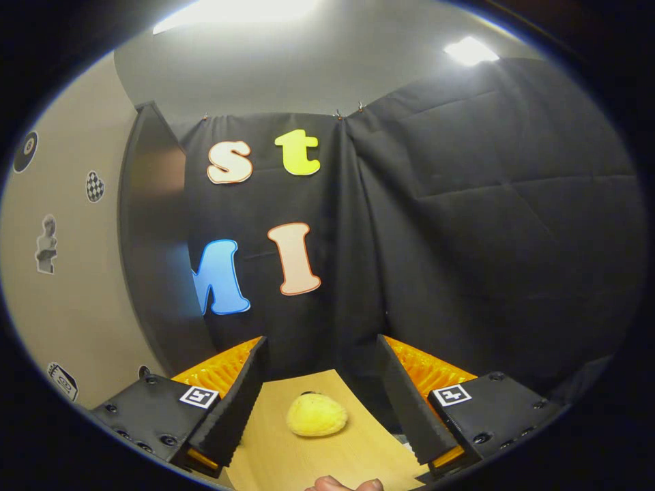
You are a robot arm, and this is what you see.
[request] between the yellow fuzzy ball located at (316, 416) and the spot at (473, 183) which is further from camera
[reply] The spot at (473, 183).
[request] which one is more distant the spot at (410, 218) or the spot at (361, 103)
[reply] The spot at (361, 103).
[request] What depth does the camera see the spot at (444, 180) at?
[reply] 62.0 cm.
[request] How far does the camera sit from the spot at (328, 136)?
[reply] 99.6 cm.
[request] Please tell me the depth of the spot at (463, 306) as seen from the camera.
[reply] 59.4 cm.
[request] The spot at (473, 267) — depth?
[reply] 56.7 cm.
